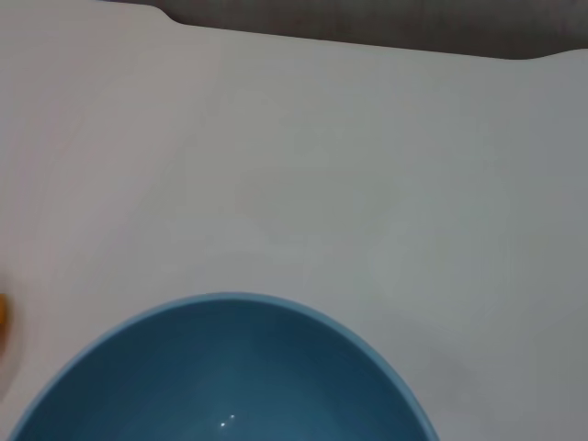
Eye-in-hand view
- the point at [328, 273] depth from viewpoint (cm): 33
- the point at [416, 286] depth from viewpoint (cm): 32
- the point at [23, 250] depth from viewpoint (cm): 38
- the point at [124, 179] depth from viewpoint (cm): 40
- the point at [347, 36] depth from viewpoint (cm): 48
